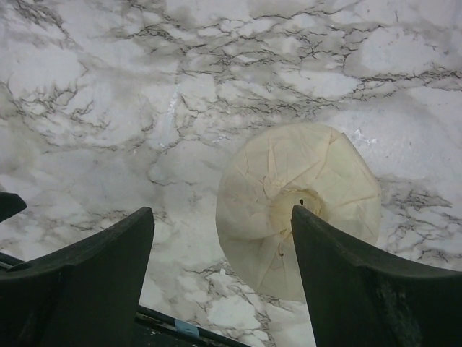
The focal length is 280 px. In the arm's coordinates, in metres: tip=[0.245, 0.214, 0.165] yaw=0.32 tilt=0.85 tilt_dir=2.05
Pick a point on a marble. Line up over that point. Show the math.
Marble: at (131, 97)
Going straight down, the gripper lands at: (233, 203)
Offset right in the picture ≈ -0.135 m
Offset up in the picture ≈ 0.101 m
Picture right, in the arm's axes = (cos(yaw), sin(yaw)) = (cos(0.32), sin(0.32)) = (0.949, 0.315)
Picture up, in the arm's axes = (-sin(yaw), cos(yaw)) = (-0.315, 0.949)
Move = offset right * picture right + offset up * picture up = -0.135 * (0.949, 0.315) + 0.101 * (-0.315, 0.949) = (-0.160, 0.053) m
Target = tip + move = (0.245, 0.214) + (-0.160, 0.053) = (0.085, 0.267) m
Length of the move = sqrt((-0.160)^2 + 0.053^2) = 0.169 m
Lined up before moving (within 0.02 m)? 0.169 >= 0.02, so no
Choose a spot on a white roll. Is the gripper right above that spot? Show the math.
White roll: at (305, 164)
Going straight down, the gripper lands at: (233, 203)
Offset right in the picture ≈ 0.046 m
Offset up in the picture ≈ 0.025 m
Picture right, in the arm's axes = (cos(yaw), sin(yaw)) = (cos(0.32), sin(0.32)) = (0.949, 0.315)
Picture up, in the arm's axes = (-sin(yaw), cos(yaw)) = (-0.315, 0.949)
Move = offset right * picture right + offset up * picture up = 0.046 * (0.949, 0.315) + 0.025 * (-0.315, 0.949) = (0.036, 0.038) m
Target = tip + move = (0.245, 0.214) + (0.036, 0.038) = (0.281, 0.252) m
Length of the move = sqrt(0.036^2 + 0.038^2) = 0.052 m
Lined up (within 0.02 m)? 0.052 >= 0.02, so no
